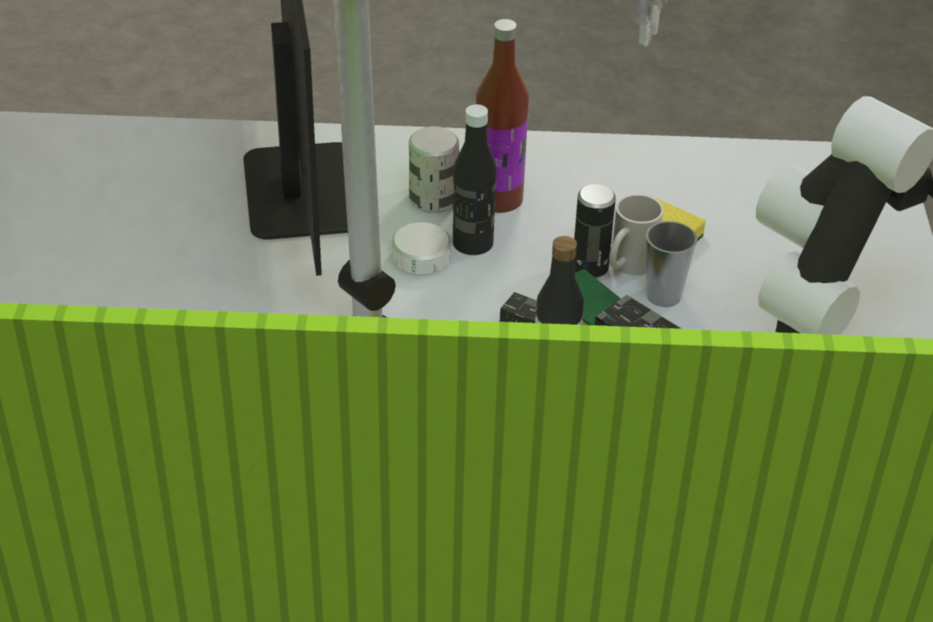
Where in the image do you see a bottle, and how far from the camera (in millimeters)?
(474, 188), 2275 millimeters

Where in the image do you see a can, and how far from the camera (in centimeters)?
[432,168], 236.9 centimeters

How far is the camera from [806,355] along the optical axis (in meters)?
1.373

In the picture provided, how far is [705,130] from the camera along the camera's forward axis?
3.998 m

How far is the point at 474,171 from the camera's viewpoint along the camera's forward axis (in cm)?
226.0

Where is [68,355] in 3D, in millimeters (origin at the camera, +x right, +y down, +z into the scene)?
(-342, 38, 1403)

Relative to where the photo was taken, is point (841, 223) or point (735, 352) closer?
point (735, 352)

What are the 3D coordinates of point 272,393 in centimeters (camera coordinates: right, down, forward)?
(-16.9, 7.2, 142.6)

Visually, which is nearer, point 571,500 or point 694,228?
point 571,500

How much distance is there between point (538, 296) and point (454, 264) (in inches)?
11.51

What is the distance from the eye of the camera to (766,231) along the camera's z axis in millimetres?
2409

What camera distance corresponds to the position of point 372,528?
1539mm

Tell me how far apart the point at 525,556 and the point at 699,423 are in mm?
237

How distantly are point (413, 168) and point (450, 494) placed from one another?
0.963 metres

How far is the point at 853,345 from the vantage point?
4.507ft

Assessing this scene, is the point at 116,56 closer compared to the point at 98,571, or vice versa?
the point at 98,571

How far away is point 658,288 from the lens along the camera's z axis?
2255 millimetres

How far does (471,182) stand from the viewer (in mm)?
2269

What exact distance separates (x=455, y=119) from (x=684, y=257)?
6.150 feet
